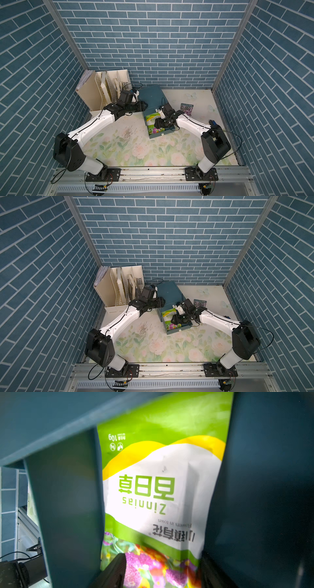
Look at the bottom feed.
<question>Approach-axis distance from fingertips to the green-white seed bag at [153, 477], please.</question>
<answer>1.0 in ahead.</answer>
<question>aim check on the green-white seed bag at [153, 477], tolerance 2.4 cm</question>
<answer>Nope</answer>
